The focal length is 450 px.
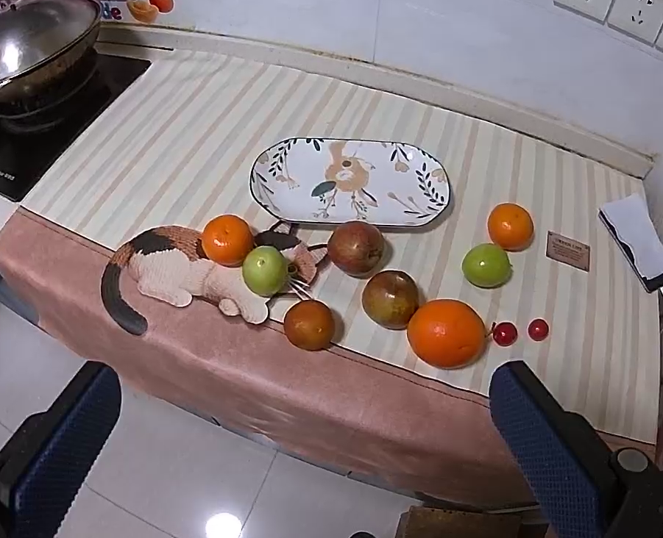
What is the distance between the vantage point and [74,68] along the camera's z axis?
0.654 meters

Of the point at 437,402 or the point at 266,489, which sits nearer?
the point at 437,402

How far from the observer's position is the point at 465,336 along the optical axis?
1.509 feet

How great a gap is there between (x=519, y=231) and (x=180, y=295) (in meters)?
0.447

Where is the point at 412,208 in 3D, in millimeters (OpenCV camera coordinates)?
(113, -83, 618)

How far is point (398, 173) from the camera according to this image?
65.3 centimetres

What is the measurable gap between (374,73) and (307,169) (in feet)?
0.827

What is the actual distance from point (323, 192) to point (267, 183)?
8.0 cm

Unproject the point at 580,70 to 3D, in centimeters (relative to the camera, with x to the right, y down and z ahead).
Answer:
(41.3, -31.1, 60.2)

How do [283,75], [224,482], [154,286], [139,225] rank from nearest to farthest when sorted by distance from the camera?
1. [154,286]
2. [139,225]
3. [283,75]
4. [224,482]

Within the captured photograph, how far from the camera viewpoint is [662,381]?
0.764 metres

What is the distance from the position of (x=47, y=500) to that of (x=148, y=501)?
1231mm

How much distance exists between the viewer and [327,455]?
0.611m

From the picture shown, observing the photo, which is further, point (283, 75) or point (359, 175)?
point (283, 75)

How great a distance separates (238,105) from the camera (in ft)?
2.412

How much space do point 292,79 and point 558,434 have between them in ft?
2.628

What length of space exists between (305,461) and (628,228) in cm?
95.8

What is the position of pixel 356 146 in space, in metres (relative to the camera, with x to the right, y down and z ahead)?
(0.039, -0.182, 0.658)

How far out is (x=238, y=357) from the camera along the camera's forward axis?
0.502 metres

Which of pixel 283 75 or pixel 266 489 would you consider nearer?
pixel 283 75

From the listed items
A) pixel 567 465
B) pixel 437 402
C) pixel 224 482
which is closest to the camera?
pixel 567 465

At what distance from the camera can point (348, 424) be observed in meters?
0.473

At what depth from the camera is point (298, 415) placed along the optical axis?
505 millimetres
